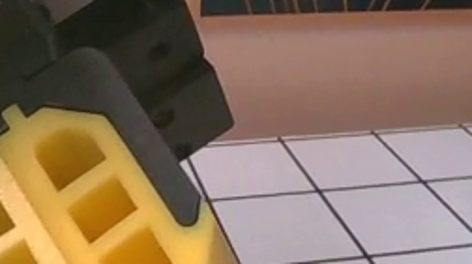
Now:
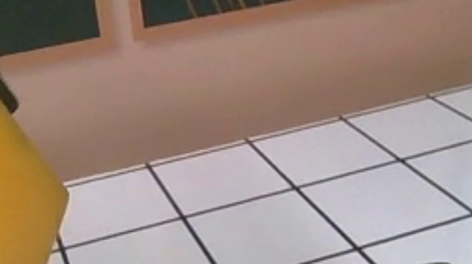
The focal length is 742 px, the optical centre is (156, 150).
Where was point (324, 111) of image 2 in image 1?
[358, 123]
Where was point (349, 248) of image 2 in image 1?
[359, 254]
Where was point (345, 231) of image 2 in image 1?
[358, 238]
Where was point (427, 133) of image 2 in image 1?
[453, 161]
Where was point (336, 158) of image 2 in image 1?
[361, 169]
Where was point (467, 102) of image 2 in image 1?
out of view
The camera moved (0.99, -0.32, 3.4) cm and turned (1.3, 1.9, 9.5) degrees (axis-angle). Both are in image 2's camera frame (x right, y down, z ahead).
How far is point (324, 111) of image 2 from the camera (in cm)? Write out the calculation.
In image 1: (358, 123)
Lens distortion: small
Corrected for the turn = (358, 123) rotated by (-1.3, -1.9, -9.5) degrees = (326, 109)
Shift in x = 326 - 324 = 2 px, too small to triangulate
Depth by eye ~ 78.6 cm
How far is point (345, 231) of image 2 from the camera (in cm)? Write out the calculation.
In image 1: (358, 238)
Lens distortion: small
Corrected for the turn = (358, 238) rotated by (-1.3, -1.9, -9.5) degrees = (345, 222)
Shift in y = 222 - 231 = -9 px, too small to triangulate
Depth by eye ~ 55.6 cm
